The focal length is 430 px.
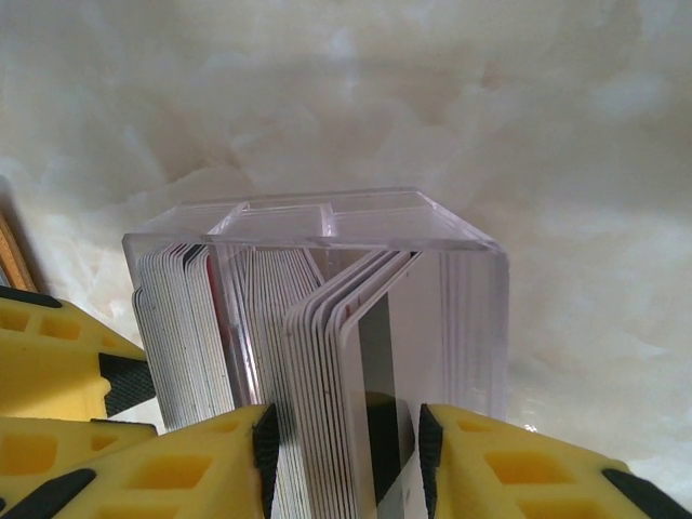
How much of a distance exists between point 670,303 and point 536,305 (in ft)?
0.121

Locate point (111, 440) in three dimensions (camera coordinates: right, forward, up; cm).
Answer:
(-5.5, 9.8, -4.1)

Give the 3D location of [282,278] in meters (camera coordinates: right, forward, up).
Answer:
(-0.016, 0.106, -0.004)

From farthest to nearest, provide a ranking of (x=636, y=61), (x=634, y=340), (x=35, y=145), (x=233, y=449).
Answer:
(x=35, y=145) → (x=634, y=340) → (x=636, y=61) → (x=233, y=449)

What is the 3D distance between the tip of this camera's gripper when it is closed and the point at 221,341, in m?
0.037

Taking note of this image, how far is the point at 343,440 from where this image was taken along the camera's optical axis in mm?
86

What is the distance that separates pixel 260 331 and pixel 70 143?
0.131 meters

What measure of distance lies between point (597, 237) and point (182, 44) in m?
0.147

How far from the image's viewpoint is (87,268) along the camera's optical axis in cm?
18.7

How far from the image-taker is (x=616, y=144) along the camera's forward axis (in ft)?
0.381

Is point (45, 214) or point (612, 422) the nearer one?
point (612, 422)

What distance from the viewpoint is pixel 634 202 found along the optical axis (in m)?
0.119

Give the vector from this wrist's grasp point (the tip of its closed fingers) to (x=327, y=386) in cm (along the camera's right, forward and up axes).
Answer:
(-0.4, -1.0, 1.1)

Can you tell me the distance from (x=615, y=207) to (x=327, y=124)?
9.0cm

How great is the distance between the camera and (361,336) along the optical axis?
3.40 inches

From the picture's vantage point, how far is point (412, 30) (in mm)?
122

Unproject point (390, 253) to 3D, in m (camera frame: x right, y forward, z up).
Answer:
(0.011, 0.103, 0.003)

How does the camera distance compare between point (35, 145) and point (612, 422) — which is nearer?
point (612, 422)

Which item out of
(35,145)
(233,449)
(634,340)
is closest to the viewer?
(233,449)

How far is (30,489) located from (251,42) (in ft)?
0.429

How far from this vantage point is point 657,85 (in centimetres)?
11.0

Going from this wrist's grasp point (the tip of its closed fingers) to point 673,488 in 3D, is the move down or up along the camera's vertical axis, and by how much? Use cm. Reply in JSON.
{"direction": "down", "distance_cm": 4.0}

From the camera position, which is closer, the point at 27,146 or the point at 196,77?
the point at 196,77

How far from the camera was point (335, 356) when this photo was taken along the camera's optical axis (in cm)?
8.1

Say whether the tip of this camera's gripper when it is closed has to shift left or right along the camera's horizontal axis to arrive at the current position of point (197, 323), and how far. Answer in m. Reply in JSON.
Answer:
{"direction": "left", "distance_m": 0.037}

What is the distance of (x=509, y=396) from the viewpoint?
14.8 centimetres

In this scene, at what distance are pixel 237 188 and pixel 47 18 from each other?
0.311 ft
